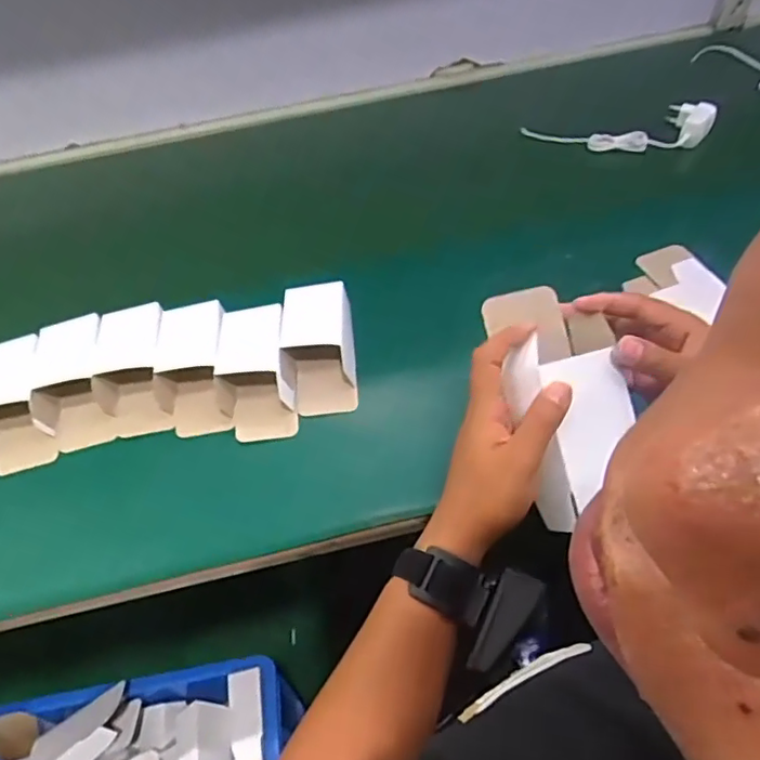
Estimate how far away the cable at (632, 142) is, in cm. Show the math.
Edges: (522, 135), (715, 120)
True span ≈ 27.6 cm
Apparent span = √((715 - 522)² + (135 - 120)²) = 194 px
Focal length ≈ 640 px
Distance = focal length · true span / apparent span = 640 · 27.6 / 194 = 91.1 cm
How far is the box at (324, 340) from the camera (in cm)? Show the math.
Edges: (310, 285), (325, 415)
True span ≈ 13.9 cm
Apparent span = √((325 - 310)² + (415 - 285)²) = 131 px
Distance = focal length · true span / apparent span = 640 · 13.9 / 131 = 67.9 cm
